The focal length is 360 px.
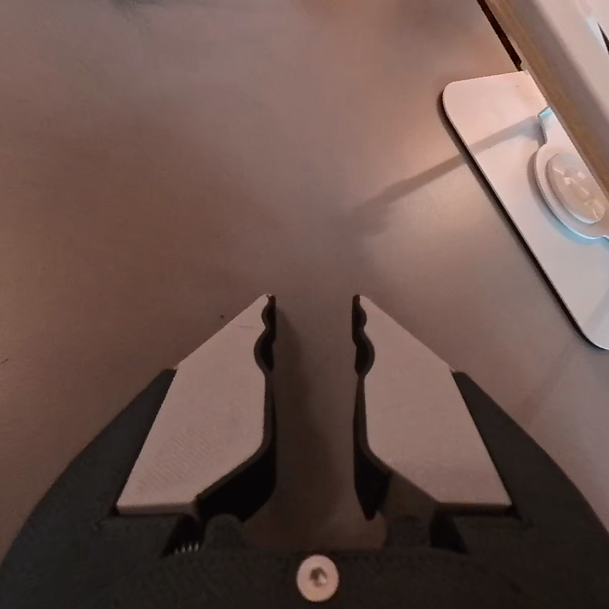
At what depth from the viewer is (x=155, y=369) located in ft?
0.44

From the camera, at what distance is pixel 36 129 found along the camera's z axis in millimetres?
152

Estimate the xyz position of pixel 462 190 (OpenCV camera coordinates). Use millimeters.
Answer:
(107, -75, 244)

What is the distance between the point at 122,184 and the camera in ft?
0.52

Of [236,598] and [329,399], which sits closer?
[236,598]

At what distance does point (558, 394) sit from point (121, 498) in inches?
9.53

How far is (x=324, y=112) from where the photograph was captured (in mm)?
219

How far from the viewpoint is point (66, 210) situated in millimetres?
145

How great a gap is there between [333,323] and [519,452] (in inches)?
4.26

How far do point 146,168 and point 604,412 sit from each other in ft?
0.98

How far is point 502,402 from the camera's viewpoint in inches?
7.60

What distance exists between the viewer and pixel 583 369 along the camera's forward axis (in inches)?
9.00

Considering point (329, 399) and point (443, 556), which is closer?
point (443, 556)

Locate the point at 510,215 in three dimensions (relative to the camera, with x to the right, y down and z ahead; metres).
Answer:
(0.143, -0.060, 0.249)

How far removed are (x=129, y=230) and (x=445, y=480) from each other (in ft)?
0.48

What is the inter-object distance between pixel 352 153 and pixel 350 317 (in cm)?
10.3

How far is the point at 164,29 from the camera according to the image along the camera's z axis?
7.71 inches

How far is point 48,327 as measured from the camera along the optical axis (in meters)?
0.13

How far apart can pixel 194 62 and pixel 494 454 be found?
21.9cm

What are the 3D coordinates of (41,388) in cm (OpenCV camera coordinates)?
(-8.7, 2.9, 12.0)
